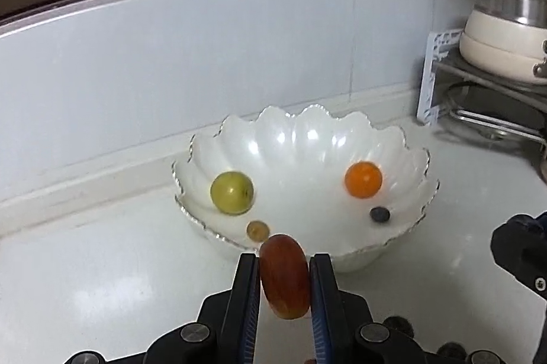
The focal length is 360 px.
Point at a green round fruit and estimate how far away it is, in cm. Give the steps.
Position in the image: (233, 192)
Endpoints: (210, 192), (253, 192)
Apparent span = 253 - 210 = 43 px
Real span ~ 4.7 cm
Depth = focal length * real span / apparent span = 360 * 4.7 / 43 = 39.3 cm
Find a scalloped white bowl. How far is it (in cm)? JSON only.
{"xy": [295, 158], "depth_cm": 49.4}
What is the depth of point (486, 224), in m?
0.391
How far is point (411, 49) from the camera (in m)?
0.589
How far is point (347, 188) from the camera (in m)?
0.433
